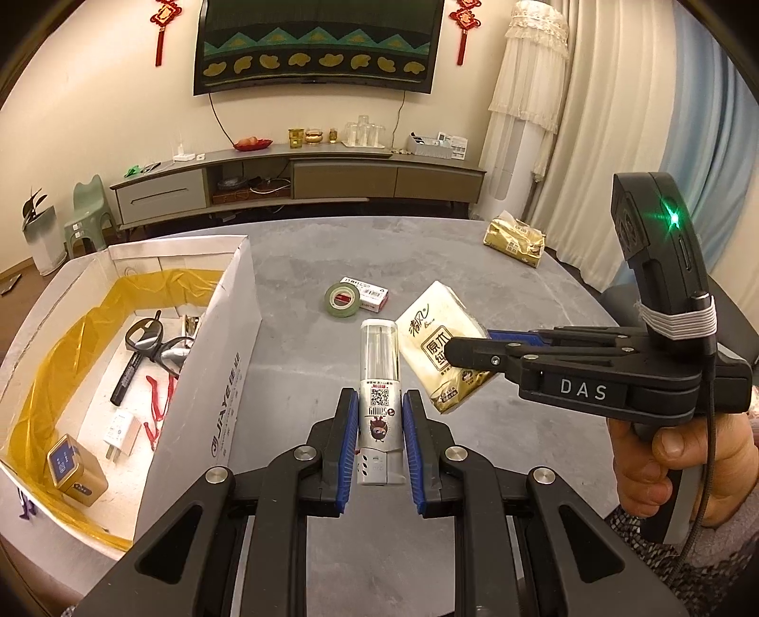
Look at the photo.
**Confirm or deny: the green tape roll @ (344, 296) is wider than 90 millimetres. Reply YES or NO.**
NO

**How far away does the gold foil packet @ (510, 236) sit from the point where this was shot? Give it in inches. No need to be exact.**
22 inches

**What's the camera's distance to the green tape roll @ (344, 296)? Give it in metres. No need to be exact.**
0.38 metres

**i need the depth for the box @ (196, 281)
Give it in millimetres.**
302 millimetres

